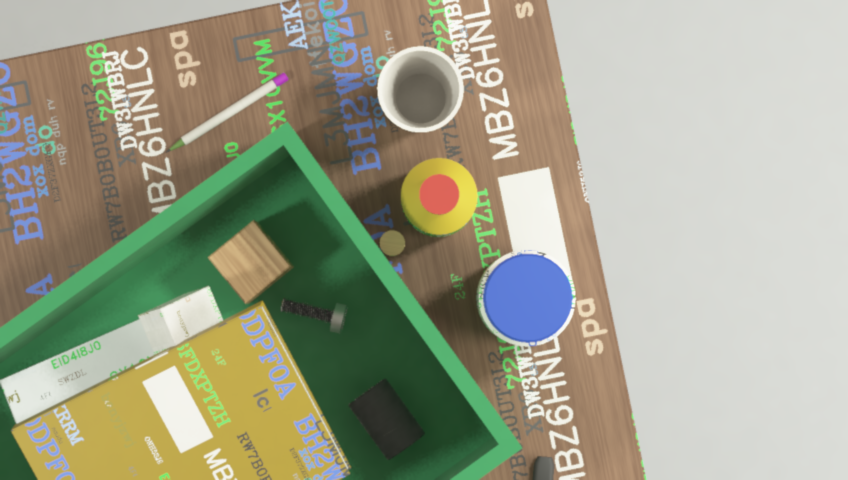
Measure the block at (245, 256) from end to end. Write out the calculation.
True span ≈ 4.7 cm
Opposite edges: (231, 238), (269, 285)
Span in pixels = √((269 - 231)² + (285 - 238)²) = 60 px
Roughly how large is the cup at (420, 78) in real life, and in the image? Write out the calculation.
True span ≈ 6.7 cm
Opposite edges: (420, 47), (420, 131)
Span in pixels = 131 - 47 = 84 px
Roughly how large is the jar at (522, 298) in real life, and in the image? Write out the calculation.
True span ≈ 7.4 cm
Opposite edges: (477, 298), (574, 298)
Span in pixels = 574 - 477 = 97 px
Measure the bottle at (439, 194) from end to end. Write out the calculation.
True span ≈ 5.9 cm
Opposite edges: (439, 158), (439, 236)
Span in pixels = 236 - 158 = 78 px
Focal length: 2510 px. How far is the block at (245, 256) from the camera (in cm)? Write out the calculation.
Depth = focal length × true span / span in pixels = 2510 × 4.7 / 60 = 196.6 cm
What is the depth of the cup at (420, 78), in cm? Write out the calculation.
Depth = focal length × true span / span in pixels = 2510 × 6.7 / 84 = 200.2 cm
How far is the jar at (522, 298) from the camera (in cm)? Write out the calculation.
Depth = focal length × true span / span in pixels = 2510 × 7.4 / 97 = 191.5 cm
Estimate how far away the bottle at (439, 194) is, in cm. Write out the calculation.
Depth = focal length × true span / span in pixels = 2510 × 5.9 / 78 = 189.9 cm
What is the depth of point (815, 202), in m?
2.838
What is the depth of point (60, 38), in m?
2.843
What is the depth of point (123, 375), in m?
1.863
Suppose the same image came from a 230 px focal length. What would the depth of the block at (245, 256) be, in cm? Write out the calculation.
Depth = focal length × true span / span in pixels = 230 × 4.7 / 60 = 18.0 cm
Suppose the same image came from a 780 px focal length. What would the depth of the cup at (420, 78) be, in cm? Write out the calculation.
Depth = focal length × true span / span in pixels = 780 × 6.7 / 84 = 62.2 cm
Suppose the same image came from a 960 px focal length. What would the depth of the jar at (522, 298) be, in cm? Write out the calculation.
Depth = focal length × true span / span in pixels = 960 × 7.4 / 97 = 73.2 cm
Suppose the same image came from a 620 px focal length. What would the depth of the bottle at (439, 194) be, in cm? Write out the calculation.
Depth = focal length × true span / span in pixels = 620 × 5.9 / 78 = 46.9 cm
